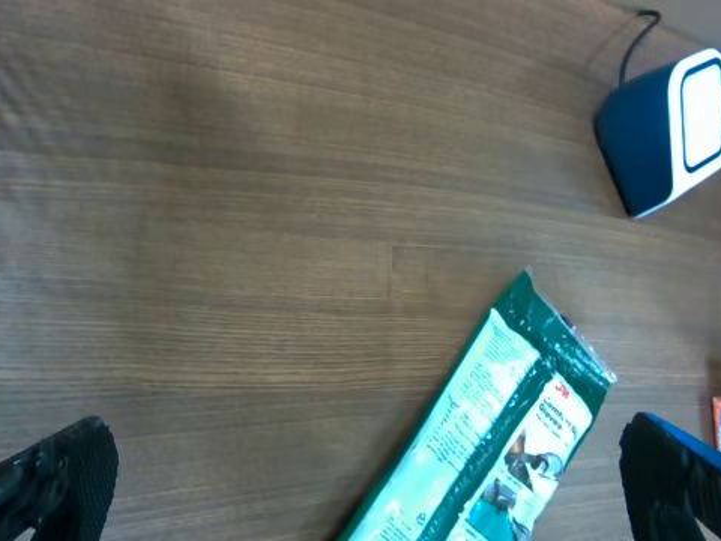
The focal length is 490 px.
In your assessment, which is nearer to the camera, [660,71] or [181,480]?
[181,480]

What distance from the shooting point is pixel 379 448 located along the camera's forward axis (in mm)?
325

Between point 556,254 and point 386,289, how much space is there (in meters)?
0.16

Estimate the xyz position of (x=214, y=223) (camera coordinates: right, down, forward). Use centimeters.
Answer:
(-9.1, -2.9, 30.6)

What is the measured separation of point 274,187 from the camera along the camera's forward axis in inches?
12.74

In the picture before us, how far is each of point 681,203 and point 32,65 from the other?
0.55m

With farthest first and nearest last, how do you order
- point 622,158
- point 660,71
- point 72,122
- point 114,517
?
point 622,158
point 660,71
point 72,122
point 114,517

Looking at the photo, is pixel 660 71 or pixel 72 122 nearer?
pixel 72 122

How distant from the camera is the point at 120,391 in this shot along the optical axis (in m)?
0.27

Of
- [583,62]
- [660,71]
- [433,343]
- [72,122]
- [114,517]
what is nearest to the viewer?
[114,517]

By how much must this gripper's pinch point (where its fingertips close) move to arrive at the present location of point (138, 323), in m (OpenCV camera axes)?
(-0.128, -0.003, 0.186)

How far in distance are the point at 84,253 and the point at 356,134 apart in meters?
0.19

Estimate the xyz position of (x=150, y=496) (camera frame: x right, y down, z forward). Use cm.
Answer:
(-11.6, 12.5, 27.0)

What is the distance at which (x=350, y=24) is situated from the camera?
14.35 inches

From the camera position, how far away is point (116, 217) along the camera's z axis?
28.5cm

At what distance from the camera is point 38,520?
0.07 metres

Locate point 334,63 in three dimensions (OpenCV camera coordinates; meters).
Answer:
(-0.019, -0.150, 0.355)

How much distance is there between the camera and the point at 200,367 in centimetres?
29.0

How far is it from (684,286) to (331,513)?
396mm

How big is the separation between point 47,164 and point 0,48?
7.0 cm

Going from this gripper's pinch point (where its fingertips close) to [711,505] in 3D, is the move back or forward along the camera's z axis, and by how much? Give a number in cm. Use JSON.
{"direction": "back", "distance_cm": 2.8}

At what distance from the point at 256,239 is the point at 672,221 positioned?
0.41 m

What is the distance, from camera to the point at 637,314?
43.7 cm

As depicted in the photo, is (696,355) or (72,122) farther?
(696,355)

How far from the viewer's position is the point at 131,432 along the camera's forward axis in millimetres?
271

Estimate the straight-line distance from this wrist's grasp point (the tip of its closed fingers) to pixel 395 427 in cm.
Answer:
24.9

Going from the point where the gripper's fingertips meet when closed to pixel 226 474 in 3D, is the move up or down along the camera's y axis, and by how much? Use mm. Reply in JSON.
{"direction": "down", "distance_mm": 86}
